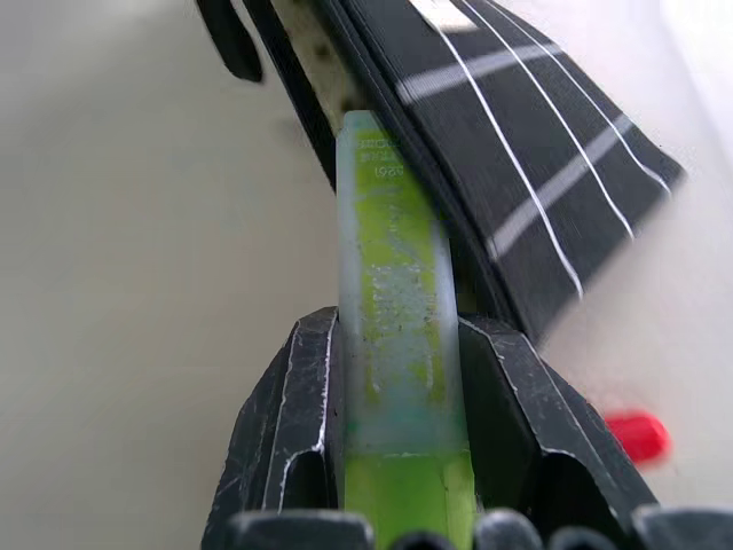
[request] What's the range from the camera to the spot at (x=535, y=68) in meters?
[reply] 0.157
[request] What's the camera's distance to the spot at (x=482, y=486) in meters?
[reply] 0.075
[request] How far away does the spot at (x=361, y=414) sit from the point where this was shot in meters?
[reply] 0.083
[request] Need the farther of the spot at (x=529, y=509) and the spot at (x=407, y=392) from the camera.
[reply] spot at (x=407, y=392)
[request] What's the distance from my viewpoint to the spot at (x=298, y=402) in meters?
[reply] 0.064
